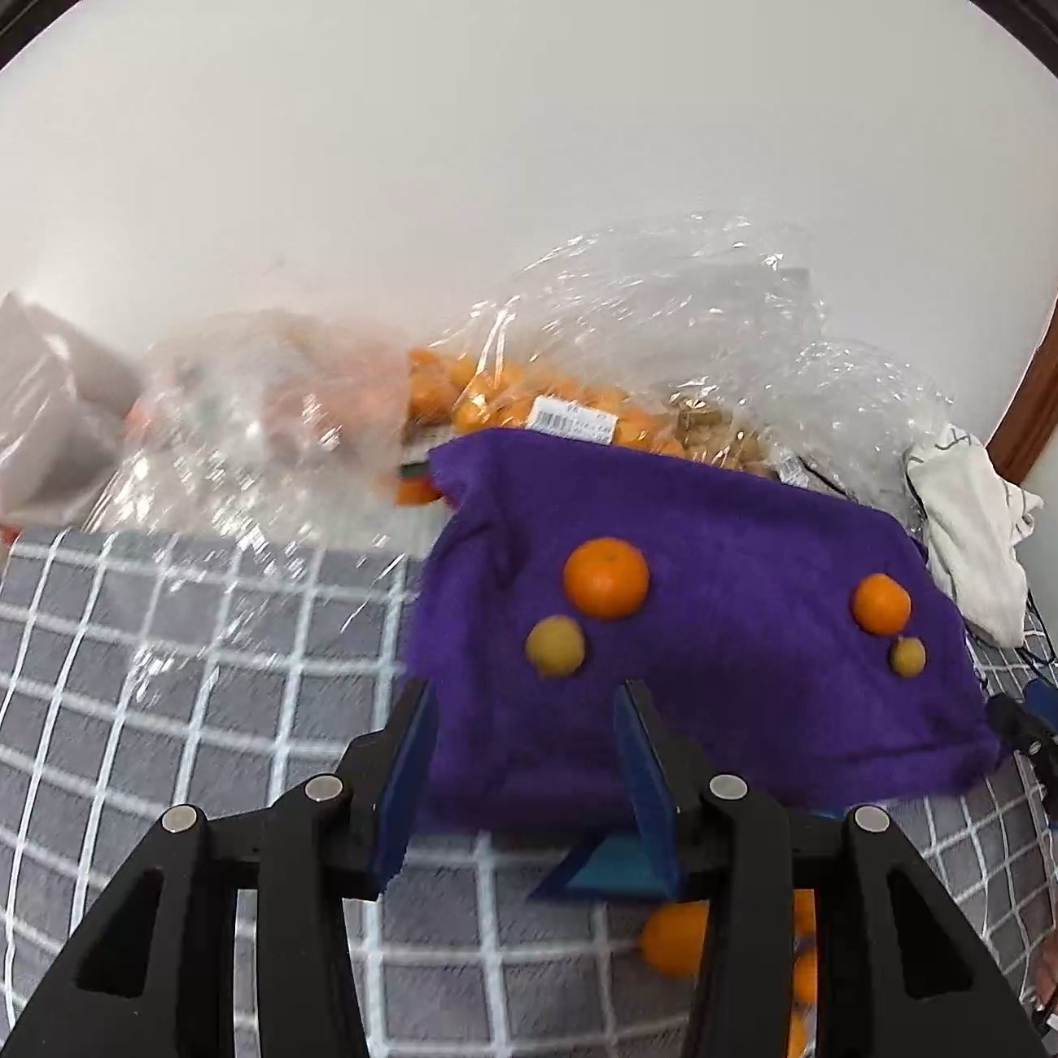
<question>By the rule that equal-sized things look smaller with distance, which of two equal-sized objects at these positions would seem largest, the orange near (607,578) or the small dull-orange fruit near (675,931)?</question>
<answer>the small dull-orange fruit</answer>
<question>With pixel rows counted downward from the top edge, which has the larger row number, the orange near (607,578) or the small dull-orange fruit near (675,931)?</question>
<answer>the small dull-orange fruit</answer>
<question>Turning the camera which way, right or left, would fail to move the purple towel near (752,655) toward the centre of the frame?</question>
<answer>left</answer>
